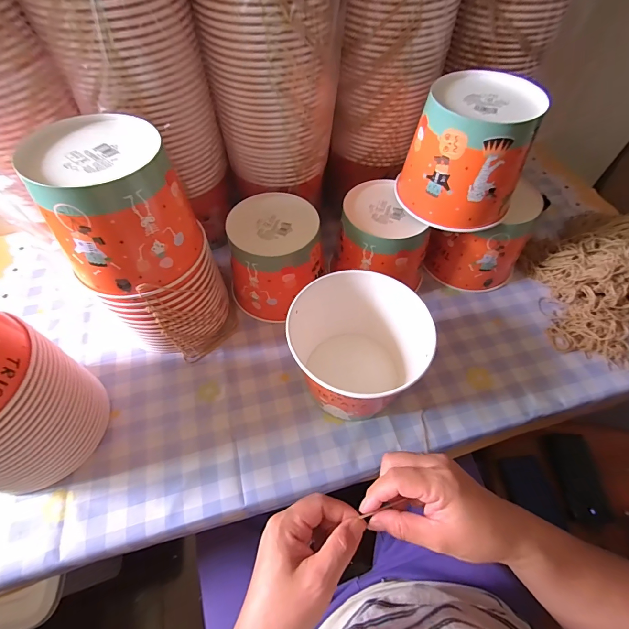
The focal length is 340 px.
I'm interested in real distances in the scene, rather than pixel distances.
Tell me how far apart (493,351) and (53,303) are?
2.373ft

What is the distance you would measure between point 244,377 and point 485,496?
326mm

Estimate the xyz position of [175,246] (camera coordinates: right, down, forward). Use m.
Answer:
(-0.159, -0.078, 0.389)

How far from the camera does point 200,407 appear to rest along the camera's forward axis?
1.530ft

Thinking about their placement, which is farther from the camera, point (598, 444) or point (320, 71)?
point (598, 444)

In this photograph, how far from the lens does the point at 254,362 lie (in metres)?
0.505

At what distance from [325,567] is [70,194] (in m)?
0.376

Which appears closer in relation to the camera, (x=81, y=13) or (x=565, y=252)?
(x=81, y=13)

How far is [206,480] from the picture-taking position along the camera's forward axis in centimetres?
41.7

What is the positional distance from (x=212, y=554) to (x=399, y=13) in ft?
2.518

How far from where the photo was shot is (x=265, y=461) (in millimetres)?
430

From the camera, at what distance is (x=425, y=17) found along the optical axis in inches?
15.67

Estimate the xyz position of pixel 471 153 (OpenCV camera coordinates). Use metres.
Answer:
(0.180, -0.185, 0.389)

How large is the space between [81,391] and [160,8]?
428 mm

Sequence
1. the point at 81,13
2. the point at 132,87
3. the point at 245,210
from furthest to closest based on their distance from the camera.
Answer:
1. the point at 245,210
2. the point at 132,87
3. the point at 81,13

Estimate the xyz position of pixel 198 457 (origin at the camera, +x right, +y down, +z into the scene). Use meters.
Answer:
(-0.148, 0.182, 0.432)

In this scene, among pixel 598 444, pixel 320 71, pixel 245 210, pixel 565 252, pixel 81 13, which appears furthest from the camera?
pixel 598 444

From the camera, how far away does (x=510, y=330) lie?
539 millimetres

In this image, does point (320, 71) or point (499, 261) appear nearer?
point (320, 71)

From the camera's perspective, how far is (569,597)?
0.280 meters

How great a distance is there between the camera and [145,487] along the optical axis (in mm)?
413

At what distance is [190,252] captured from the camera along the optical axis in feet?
1.362

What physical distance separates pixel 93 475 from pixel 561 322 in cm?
70.2
